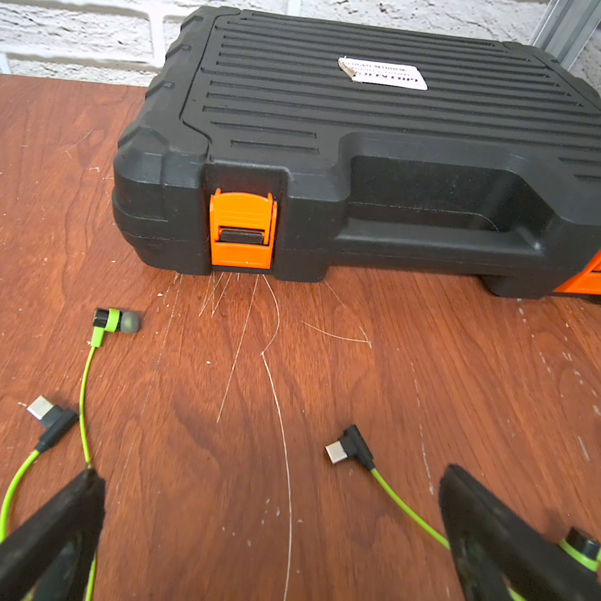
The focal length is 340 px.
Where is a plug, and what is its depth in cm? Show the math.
Location: (57, 418)
Endpoints: (29, 405), (62, 437)
Apparent size = sqrt((62 - 29)^2 + (437 - 405)^2) = 46 px
True size: about 2.1 cm
Distance from the camera = focal length * true size / apparent size = 340 * 2.1 / 46 = 15.5 cm
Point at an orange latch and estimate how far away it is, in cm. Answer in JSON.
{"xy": [241, 214], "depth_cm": 17.3}
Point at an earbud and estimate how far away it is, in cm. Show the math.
Location: (110, 320)
Endpoints: (93, 326), (136, 331)
Apparent size = sqrt((136 - 93)^2 + (331 - 326)^2) = 43 px
True size: about 2.2 cm
Distance from the camera = focal length * true size / apparent size = 340 * 2.2 / 43 = 17.4 cm
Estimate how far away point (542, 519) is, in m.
0.154
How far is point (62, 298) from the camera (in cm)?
20.0
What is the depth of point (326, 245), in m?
0.183
